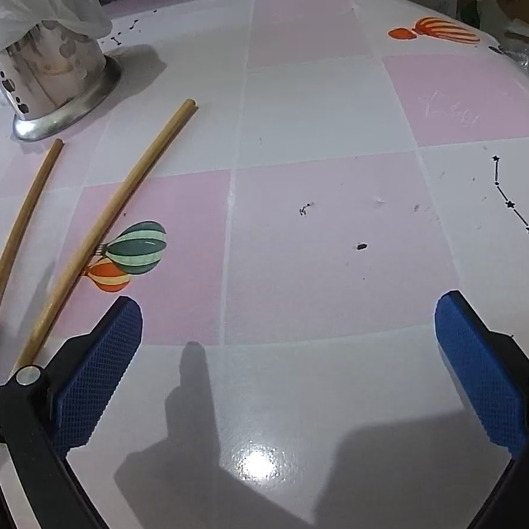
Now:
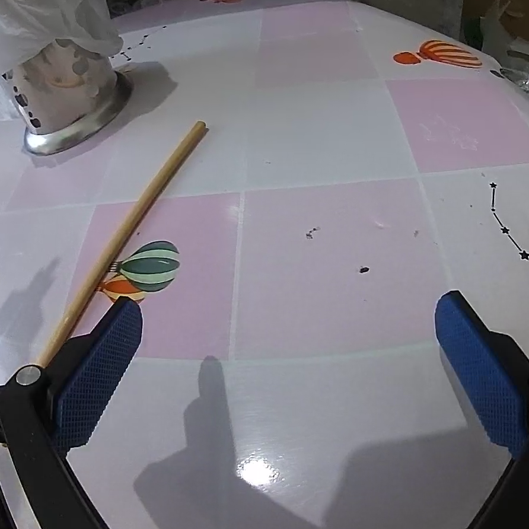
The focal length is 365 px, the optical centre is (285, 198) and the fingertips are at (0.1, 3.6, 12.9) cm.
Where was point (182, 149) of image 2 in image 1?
[171, 128]
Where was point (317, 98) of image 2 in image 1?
[311, 75]
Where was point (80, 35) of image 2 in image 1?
[67, 16]
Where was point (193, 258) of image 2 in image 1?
[181, 238]
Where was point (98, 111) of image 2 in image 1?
[86, 94]
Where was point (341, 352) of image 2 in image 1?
[336, 334]
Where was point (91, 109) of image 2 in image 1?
[79, 92]
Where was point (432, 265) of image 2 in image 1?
[434, 240]
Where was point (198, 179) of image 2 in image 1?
[187, 157]
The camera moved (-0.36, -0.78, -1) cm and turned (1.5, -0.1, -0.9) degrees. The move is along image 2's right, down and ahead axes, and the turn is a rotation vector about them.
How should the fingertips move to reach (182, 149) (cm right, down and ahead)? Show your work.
In image 1: (171, 128)
Lens distortion: too large to triangulate
Depth by eye ≈ 23.0 cm
Right of the camera ≈ -6.7 cm
Down from the camera ≈ -3.2 cm
Offset = (right, down, depth) − fingertips = (-6.7, -3.2, 23.0) − (0.1, 3.6, 12.9) = (-6.8, -6.8, 10.1) cm
If I closed now, would that point be between the fingertips? no
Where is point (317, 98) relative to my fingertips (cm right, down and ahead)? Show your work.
In image 1: (311, 75)
Lens distortion: too large to triangulate
Depth by eye ≈ 25.7 cm
Right of the camera ≈ 2.3 cm
Down from the camera ≈ -7.2 cm
Offset = (right, down, depth) − fingertips = (2.3, -7.2, 25.7) − (0.1, 3.6, 12.9) = (2.2, -10.8, 12.8) cm
If I closed now, would that point be between the fingertips? no
